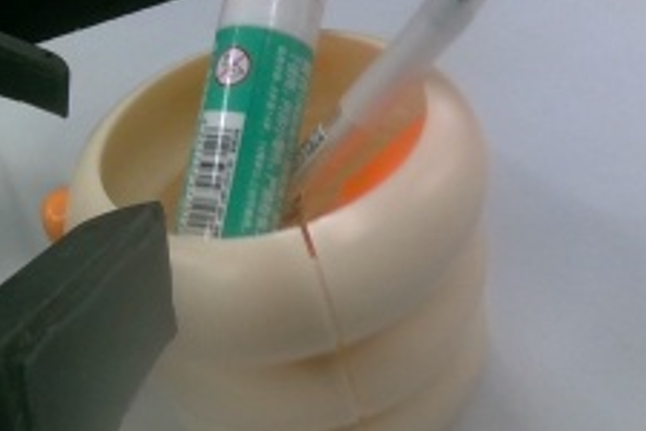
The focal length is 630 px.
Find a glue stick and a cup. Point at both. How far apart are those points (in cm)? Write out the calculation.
Glue stick: pixel (256, 90), depth: about 14.8 cm
Cup: pixel (320, 366), depth: about 14.0 cm
Gap across the image: about 6.5 cm
Depth gap = 14.8 - 14.0 = 0.8 cm
Total distance = sqrt(gap across the image^2 + depth gap^2) = sqrt(6.5^2 + 0.8^2) = 6.5 cm
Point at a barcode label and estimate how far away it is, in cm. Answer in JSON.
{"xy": [213, 159], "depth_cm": 14.5}
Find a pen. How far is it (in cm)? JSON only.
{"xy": [446, 12], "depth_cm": 14.2}
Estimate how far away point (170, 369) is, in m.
0.15
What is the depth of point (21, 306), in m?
0.06
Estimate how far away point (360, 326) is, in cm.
13.1
